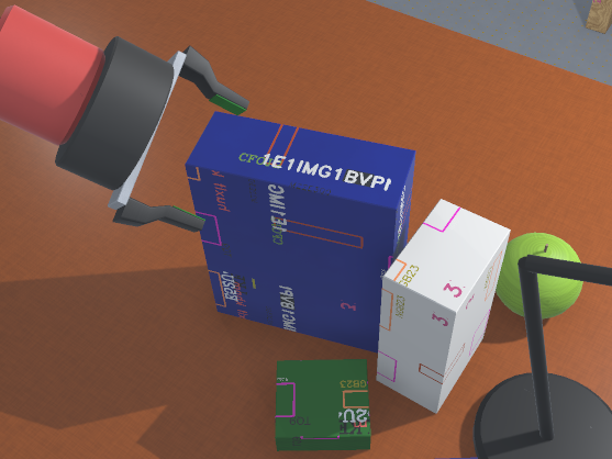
Prompt: Please report the distance between the lens and point (487, 87).
[1] 219.1 centimetres
[2] 47.0 centimetres
[3] 101.5 centimetres
Response: [3] 101.5 centimetres

Prompt: Say how far the box at (322, 405) is from point (487, 87).
[1] 49.8 centimetres
[2] 70.1 centimetres
Response: [1] 49.8 centimetres

Prompt: What is the depth value of the box at (322, 405)?
[1] 110.9 centimetres
[2] 46.2 centimetres
[3] 71.6 centimetres
[4] 29.8 centimetres
Response: [3] 71.6 centimetres

Prompt: For this image, determine the depth of point (335, 405).
[1] 71.6 centimetres
[2] 39.4 centimetres
[3] 12.0 centimetres
[4] 21.7 centimetres
Response: [1] 71.6 centimetres

Prompt: depth of point (332, 180)
[1] 133.9 centimetres
[2] 63.1 centimetres
[3] 29.7 centimetres
[4] 14.0 centimetres
Response: [2] 63.1 centimetres

Prompt: Distance to point (312, 120) exceeds distance to point (353, 425) by how much?
[1] 18.1 centimetres
[2] 72.0 centimetres
[3] 28.7 centimetres
[4] 45.4 centimetres
Response: [3] 28.7 centimetres

Prompt: How far does the camera sit from point (575, 455)?
[1] 126.8 centimetres
[2] 427.4 centimetres
[3] 232.8 centimetres
[4] 69.1 centimetres
Response: [4] 69.1 centimetres

Prompt: distance point (335, 405) and point (353, 425)
Response: 2.4 centimetres

